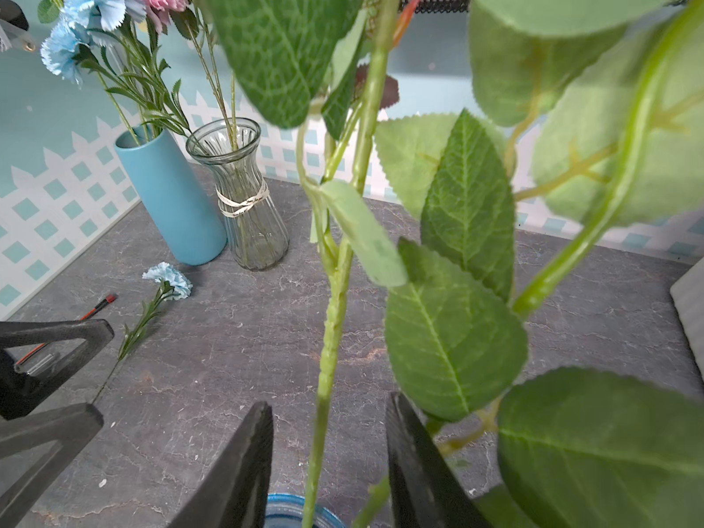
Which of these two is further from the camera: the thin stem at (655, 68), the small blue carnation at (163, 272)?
The small blue carnation
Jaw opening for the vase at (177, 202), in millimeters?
85 millimeters
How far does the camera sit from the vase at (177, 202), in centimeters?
45.4 centimeters
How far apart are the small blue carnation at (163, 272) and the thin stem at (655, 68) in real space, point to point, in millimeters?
522 millimeters
